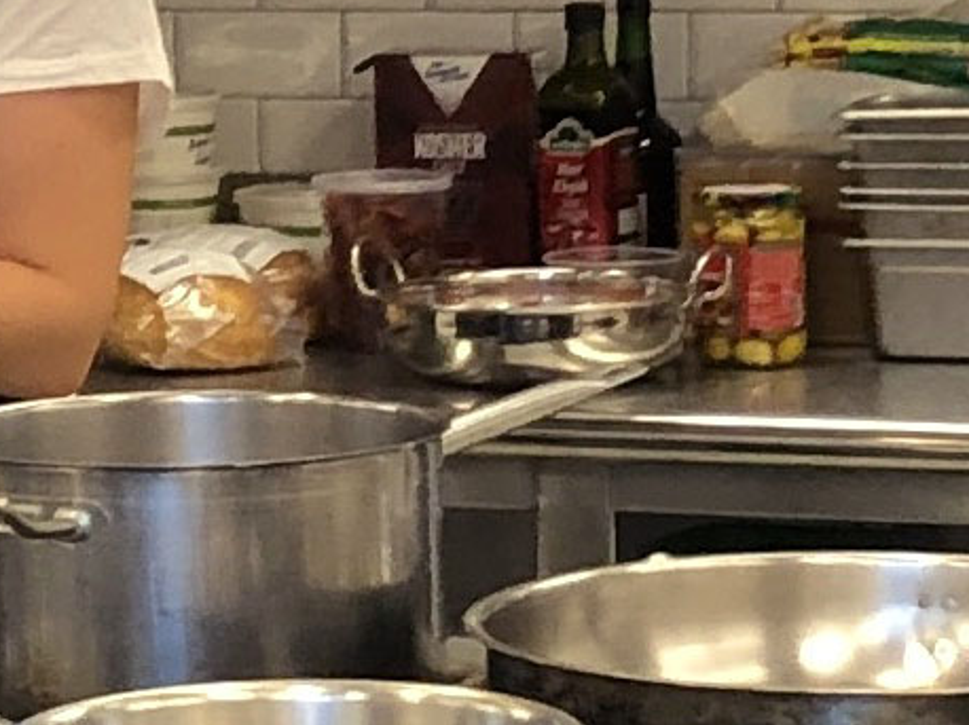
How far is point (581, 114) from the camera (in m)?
3.66
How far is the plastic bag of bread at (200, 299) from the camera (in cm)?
355.1
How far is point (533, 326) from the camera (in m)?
3.37
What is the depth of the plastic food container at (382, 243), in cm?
364.8
